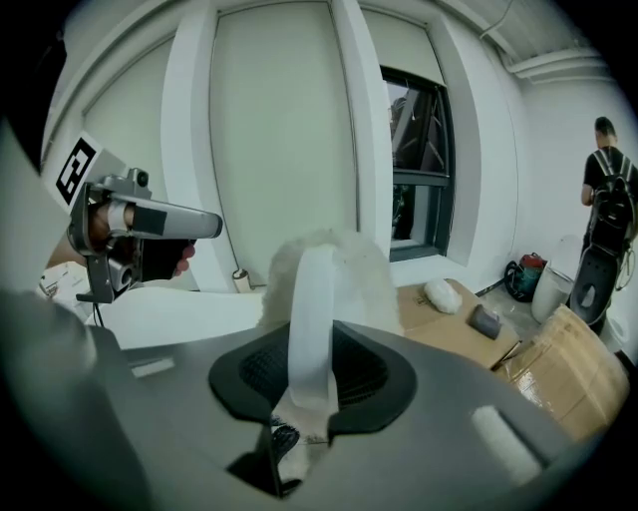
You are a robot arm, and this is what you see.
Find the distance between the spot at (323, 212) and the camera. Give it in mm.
842mm

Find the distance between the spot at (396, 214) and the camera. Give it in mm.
1190mm

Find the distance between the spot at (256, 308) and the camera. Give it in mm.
702mm

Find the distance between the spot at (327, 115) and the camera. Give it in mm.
646mm

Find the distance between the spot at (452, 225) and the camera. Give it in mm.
983mm

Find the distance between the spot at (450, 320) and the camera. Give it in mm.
438mm

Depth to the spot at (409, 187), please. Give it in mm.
1114mm

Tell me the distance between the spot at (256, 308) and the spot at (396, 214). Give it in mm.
1249mm

